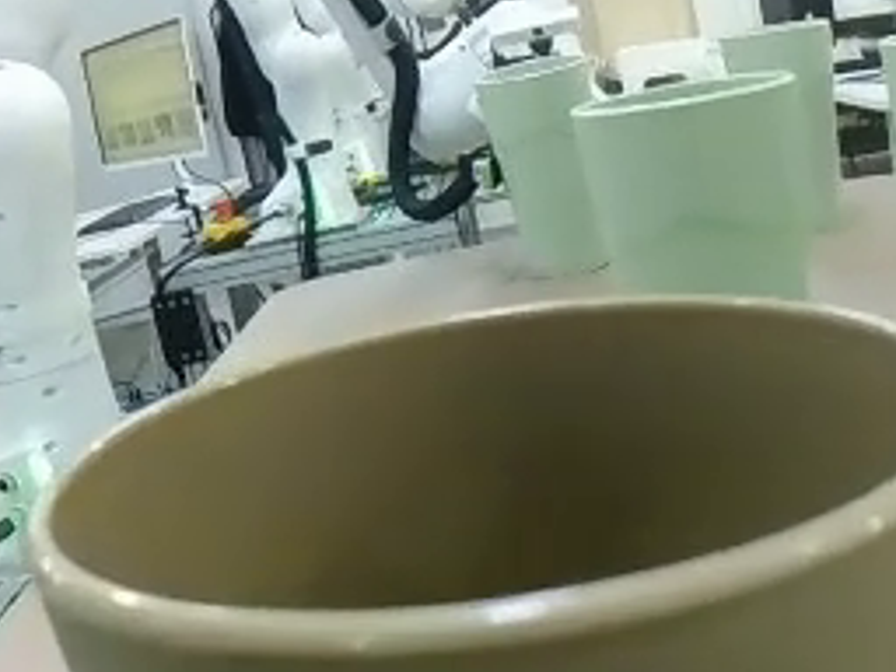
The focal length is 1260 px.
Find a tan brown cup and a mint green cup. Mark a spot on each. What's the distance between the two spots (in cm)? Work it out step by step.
Tan brown cup: at (516, 645), depth ≈ 6.7 cm
Mint green cup: at (687, 162), depth ≈ 43.7 cm
Gap across the image ≈ 13.5 cm
Depth gap = 43.7 − 6.7 = 37.0 cm
Straight-line distance = √(gap across the image² + depth gap²) = √(13.5² + 37.0²) = 39.4 cm
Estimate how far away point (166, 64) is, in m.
3.262
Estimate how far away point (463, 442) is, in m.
0.131
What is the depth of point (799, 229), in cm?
46.2
